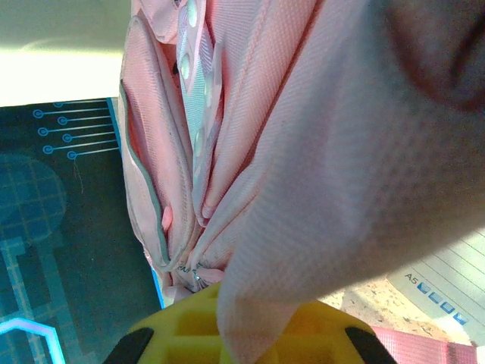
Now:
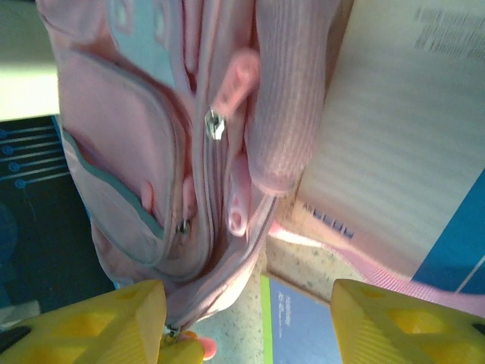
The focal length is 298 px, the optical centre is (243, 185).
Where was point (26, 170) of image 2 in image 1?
[77, 142]
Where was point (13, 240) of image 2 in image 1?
[62, 209]
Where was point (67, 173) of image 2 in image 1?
[115, 147]
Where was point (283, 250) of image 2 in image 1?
[366, 303]
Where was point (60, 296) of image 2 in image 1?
[100, 266]
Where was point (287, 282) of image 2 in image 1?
hidden
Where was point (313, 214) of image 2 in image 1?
[417, 287]
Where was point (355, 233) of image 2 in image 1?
[470, 322]
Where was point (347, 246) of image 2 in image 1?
[454, 329]
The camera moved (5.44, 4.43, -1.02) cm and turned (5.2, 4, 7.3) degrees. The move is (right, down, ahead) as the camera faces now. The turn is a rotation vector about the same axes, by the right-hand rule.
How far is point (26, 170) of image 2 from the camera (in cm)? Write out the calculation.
In image 1: (77, 142)
Lens distortion: small
Corrected for the turn = (77, 142) rotated by (-5.2, -4, -7.3) degrees = (47, 192)
Parallax in y = 192 − 170 = 22 px
Pixels from centre = 192 − 185 = 7 px
Depth = (focal length × move down − pixels from centre × move ahead) ÷ parallax = (298 × 4.43 − 7 × (-1.02)) ÷ 22 = (1320.14 − (-7.14)) ÷ 22 = 1327.28 ÷ 22 = 60.3 cm
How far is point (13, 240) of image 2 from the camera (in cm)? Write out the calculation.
In image 1: (62, 209)
Lens distortion: small
Corrected for the turn = (62, 209) rotated by (-5.2, -4, -7.3) degrees = (36, 264)
Parallax in y = 264 − 240 = 24 px
Pixels from centre = 264 − 185 = 79 px
Depth = (focal length × move down − pixels from centre × move ahead) ÷ parallax = (298 × 4.43 − 79 × (-1.02)) ÷ 24 = (1320.14 − (-80.58)) ÷ 24 = 1400.72 ÷ 24 = 58.4 cm
